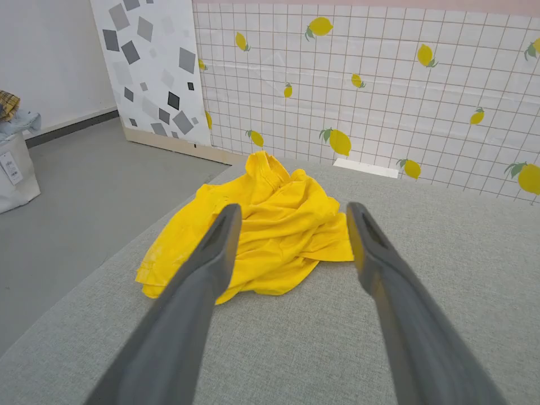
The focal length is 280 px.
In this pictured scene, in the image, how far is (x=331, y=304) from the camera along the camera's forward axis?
0.253m

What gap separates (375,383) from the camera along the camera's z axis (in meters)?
0.200

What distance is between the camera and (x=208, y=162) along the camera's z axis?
4.303ft

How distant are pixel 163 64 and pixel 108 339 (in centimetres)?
114.5

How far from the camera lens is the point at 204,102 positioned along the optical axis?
1130 millimetres

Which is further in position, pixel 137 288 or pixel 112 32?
pixel 112 32

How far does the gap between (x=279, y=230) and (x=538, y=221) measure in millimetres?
367

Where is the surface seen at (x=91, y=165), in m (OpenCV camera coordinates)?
(-0.838, -0.175, 1.313)

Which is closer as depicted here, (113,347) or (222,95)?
(113,347)

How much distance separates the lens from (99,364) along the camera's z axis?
0.226m

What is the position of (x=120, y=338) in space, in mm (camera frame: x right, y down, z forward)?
(-129, 117, 243)

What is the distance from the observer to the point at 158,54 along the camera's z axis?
1.097m

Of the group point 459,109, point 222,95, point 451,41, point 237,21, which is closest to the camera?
point 451,41

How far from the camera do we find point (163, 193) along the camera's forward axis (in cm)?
111.8

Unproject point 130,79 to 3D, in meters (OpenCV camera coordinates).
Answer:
(-0.626, -0.555, 1.228)

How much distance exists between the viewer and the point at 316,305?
0.254 meters

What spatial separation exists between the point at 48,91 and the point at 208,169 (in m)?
0.987

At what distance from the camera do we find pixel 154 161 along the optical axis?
133.6 cm

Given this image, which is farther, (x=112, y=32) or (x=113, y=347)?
(x=112, y=32)

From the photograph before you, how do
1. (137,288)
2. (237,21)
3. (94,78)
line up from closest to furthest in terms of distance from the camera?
(137,288) → (237,21) → (94,78)

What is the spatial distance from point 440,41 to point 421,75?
9.3 centimetres

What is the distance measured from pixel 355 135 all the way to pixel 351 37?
30.6cm

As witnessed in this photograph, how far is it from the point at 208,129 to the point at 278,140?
326 mm
